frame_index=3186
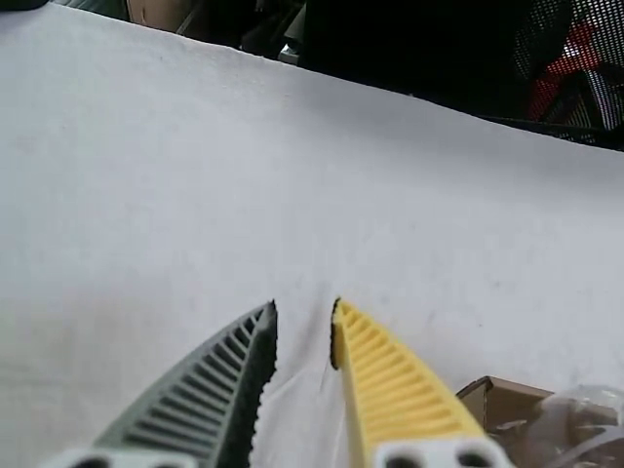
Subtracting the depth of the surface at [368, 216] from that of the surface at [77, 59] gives 5.9 centimetres.
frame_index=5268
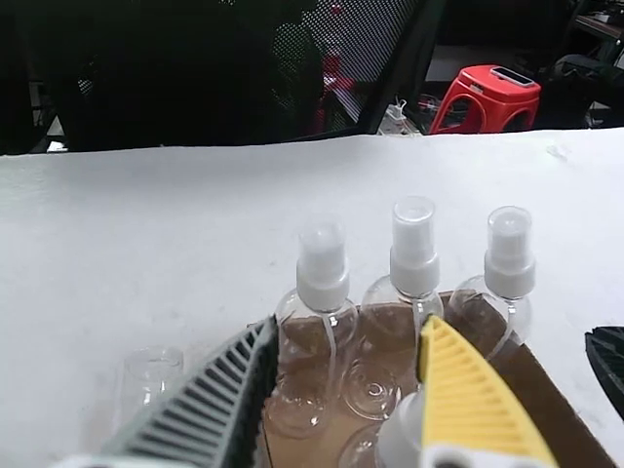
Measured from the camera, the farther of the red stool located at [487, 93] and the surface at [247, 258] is the red stool located at [487, 93].
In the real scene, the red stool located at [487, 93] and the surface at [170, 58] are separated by 125.8 centimetres, point to point.
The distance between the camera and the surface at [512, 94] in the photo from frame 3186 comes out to 49.8 centimetres.
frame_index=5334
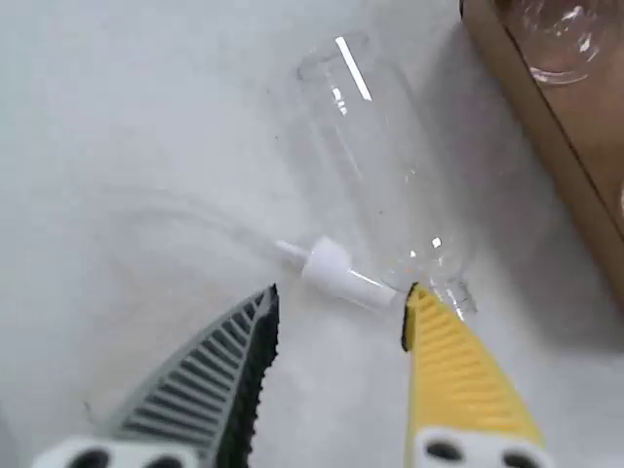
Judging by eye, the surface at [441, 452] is 7.6 centimetres from the camera.
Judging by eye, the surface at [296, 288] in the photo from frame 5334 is 21.1 centimetres from the camera.
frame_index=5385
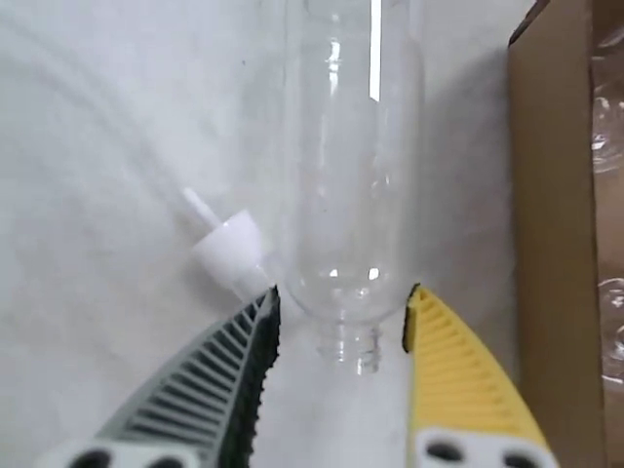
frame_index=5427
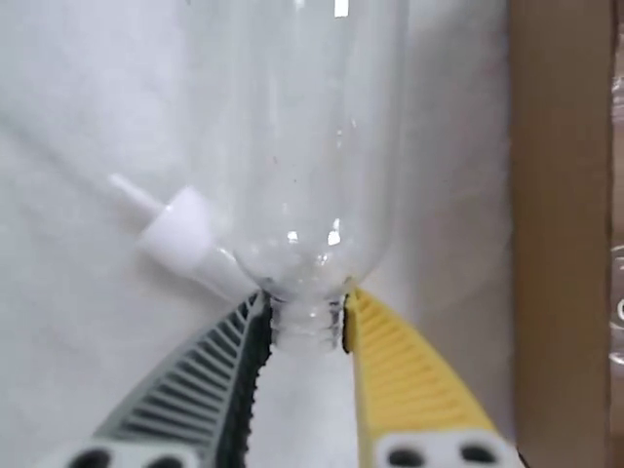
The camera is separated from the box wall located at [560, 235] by 12.2 centimetres.
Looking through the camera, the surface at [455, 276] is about 14.7 centimetres away.
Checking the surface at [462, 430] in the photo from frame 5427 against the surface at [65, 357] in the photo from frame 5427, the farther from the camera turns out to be the surface at [65, 357] in the photo from frame 5427.
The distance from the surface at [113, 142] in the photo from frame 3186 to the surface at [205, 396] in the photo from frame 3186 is 29.2 centimetres.
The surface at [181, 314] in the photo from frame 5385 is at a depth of 16.4 centimetres.
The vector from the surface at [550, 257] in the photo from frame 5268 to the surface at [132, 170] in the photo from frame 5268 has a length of 39.1 centimetres.
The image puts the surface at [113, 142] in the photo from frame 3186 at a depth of 33.3 centimetres.
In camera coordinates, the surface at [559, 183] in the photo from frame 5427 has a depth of 12.1 centimetres.
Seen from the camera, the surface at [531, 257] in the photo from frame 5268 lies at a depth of 19.7 centimetres.
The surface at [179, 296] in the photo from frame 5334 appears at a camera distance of 22.9 centimetres.
